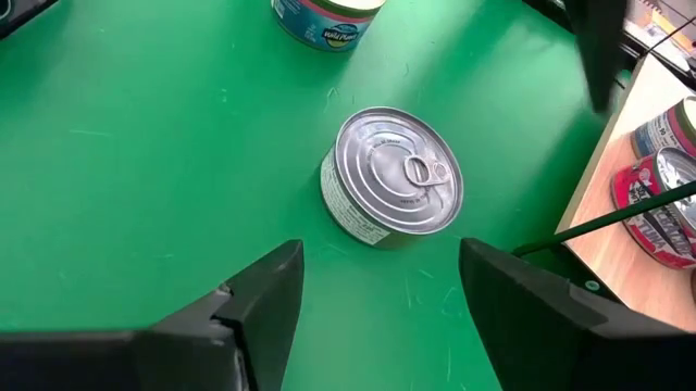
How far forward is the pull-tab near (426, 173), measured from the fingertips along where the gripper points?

About 11.1 cm along the axis.

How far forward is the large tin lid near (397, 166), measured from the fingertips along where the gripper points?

About 10.5 cm along the axis.

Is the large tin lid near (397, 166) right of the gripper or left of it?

Right!

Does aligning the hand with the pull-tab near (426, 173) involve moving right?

Yes

